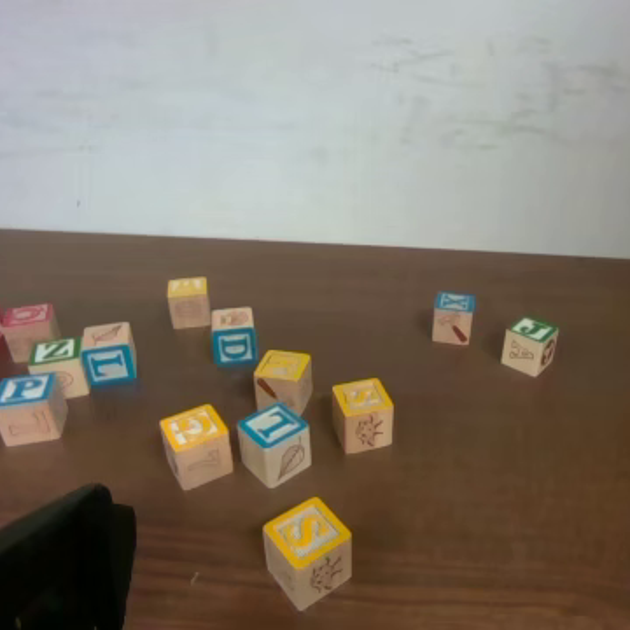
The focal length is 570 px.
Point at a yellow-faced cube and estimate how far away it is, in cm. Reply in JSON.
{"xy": [307, 539], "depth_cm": 25.5}
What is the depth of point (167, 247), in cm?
61.5
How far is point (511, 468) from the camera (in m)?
0.346
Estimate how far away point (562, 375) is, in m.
0.434
